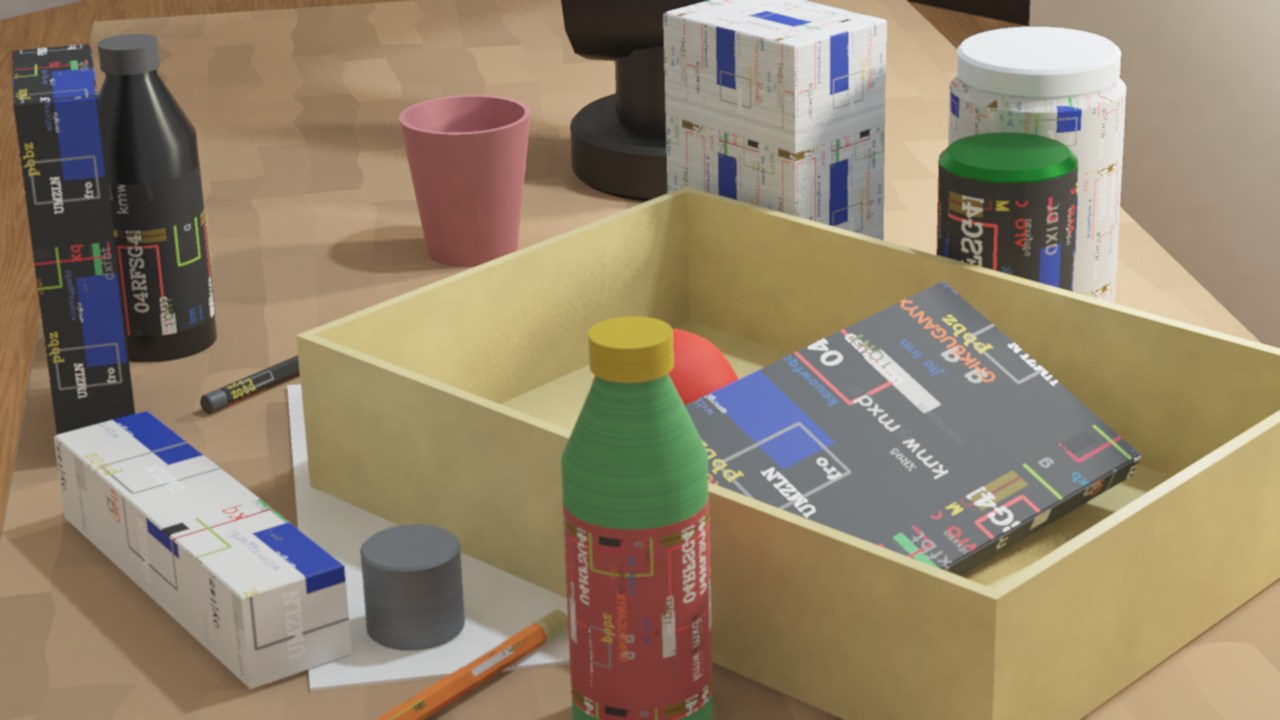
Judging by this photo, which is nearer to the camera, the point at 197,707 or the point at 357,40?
the point at 197,707

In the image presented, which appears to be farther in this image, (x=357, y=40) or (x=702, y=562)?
(x=357, y=40)

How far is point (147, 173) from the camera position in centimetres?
122.8

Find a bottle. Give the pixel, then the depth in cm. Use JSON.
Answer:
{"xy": [155, 205], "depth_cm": 123.6}

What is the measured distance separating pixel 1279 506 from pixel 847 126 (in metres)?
0.335

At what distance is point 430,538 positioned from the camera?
98.8cm

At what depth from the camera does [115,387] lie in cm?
114.5

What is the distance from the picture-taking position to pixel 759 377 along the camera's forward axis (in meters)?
1.048

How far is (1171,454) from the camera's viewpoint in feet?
3.602

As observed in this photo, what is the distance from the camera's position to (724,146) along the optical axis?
4.113ft

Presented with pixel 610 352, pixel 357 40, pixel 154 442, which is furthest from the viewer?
pixel 357 40

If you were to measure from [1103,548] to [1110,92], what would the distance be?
36.9 centimetres

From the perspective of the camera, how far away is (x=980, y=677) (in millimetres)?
868

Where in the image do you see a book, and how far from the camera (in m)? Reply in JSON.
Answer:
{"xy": [913, 435], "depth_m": 1.039}

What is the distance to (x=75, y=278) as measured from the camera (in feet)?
3.678

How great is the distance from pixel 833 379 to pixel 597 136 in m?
0.466

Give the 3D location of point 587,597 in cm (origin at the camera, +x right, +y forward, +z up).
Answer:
(-1.9, 88.5, -8.6)

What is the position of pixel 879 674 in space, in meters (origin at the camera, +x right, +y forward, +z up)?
(0.088, 0.903, -0.116)

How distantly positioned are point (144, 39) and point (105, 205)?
0.153 metres
